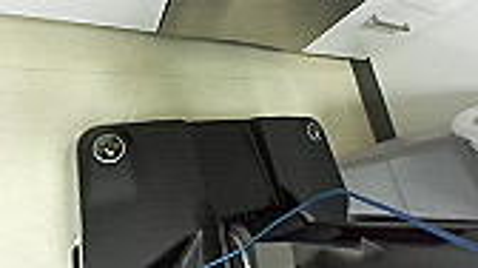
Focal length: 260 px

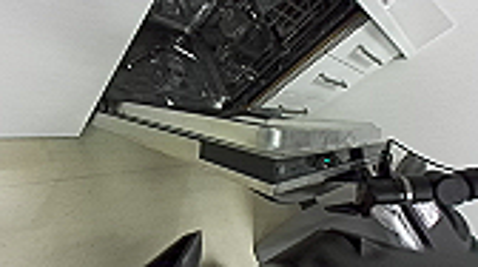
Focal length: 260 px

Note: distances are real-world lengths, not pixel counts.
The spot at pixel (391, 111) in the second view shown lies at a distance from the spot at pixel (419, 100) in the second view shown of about 12.3 cm.
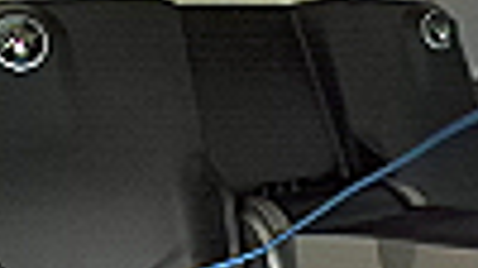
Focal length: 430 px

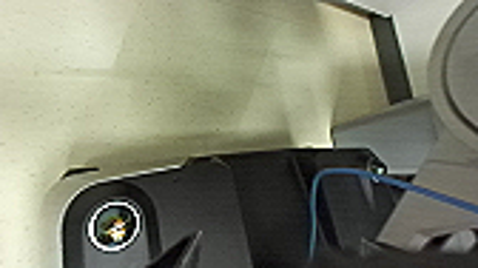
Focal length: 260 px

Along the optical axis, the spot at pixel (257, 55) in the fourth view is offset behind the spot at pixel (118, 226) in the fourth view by 58.3 cm.
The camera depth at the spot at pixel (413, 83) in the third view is 59.7 cm.
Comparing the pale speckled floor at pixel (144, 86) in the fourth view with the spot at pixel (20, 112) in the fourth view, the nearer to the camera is the spot at pixel (20, 112) in the fourth view.
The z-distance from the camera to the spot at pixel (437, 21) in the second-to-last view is 62.9 cm.
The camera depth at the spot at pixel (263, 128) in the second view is 39.0 cm.
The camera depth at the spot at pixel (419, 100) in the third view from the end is 118.6 cm.
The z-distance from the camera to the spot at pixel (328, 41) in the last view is 111.8 cm.
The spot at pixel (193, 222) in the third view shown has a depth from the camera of 41.7 cm.
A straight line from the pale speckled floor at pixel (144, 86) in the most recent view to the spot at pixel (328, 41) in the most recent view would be 83.6 cm long.
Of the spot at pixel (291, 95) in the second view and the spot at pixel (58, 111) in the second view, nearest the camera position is the spot at pixel (58, 111) in the second view.
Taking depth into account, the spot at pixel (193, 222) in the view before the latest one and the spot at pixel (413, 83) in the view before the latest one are 35.9 cm apart.
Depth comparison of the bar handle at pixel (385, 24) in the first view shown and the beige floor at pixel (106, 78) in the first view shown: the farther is the bar handle.
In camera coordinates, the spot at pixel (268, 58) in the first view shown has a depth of 116.5 cm.
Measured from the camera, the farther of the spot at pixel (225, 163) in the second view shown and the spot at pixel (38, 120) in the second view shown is the spot at pixel (38, 120) in the second view shown.
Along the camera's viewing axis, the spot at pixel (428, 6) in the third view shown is 63.6 cm out.
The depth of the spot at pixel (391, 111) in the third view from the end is 125.7 cm.
